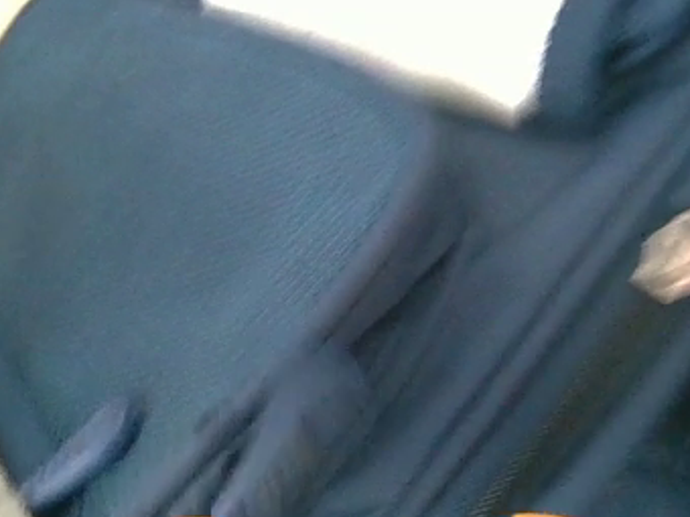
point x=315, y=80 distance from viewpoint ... 6.1 inches
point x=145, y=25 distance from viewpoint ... 8.0 inches
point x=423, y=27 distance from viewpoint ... 6.5 inches
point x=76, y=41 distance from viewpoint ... 8.8 inches
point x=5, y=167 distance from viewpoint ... 9.0 inches
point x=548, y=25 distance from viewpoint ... 5.8 inches
